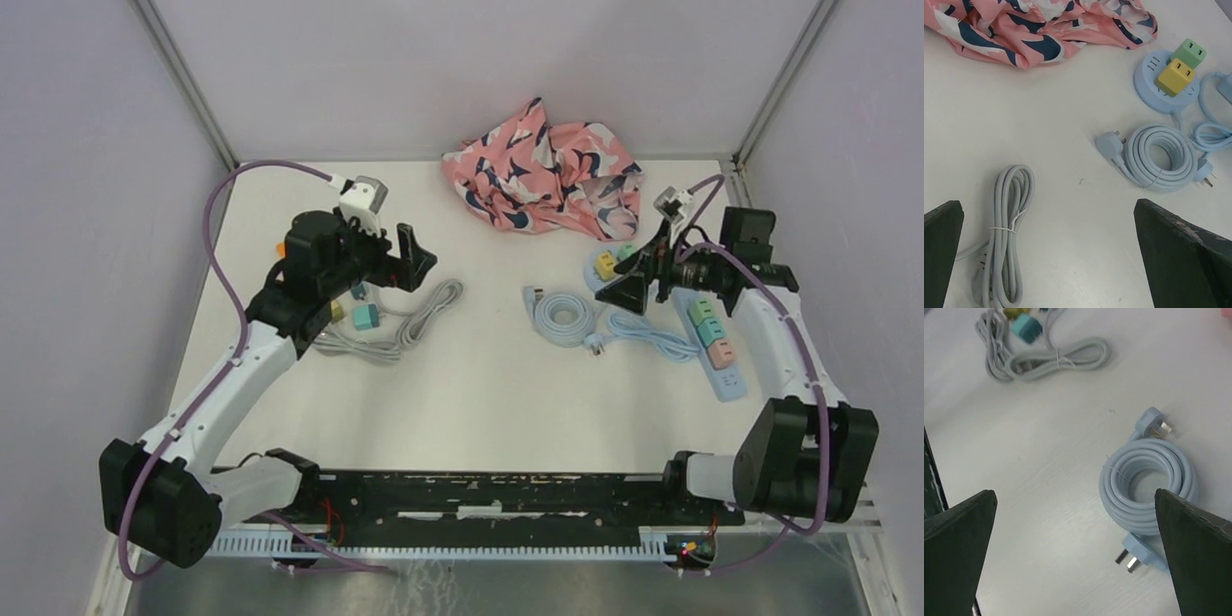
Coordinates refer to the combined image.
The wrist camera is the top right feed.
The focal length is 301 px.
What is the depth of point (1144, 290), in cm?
38.9
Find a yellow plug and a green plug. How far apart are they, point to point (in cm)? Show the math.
Yellow plug: at (1176, 75), depth ≈ 44.1 cm
Green plug: at (1190, 53), depth ≈ 45.6 cm
Difference in the image plane ≈ 4.9 cm
Depth difference = 45.6 − 44.1 = 1.5 cm
Total distance = √(difference in the image plane² + depth difference²) = √(4.9² + 1.5²) = 5.1 cm
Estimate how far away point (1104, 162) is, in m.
0.439
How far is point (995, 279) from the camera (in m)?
0.312
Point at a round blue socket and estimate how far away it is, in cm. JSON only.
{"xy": [1155, 97], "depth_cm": 47.5}
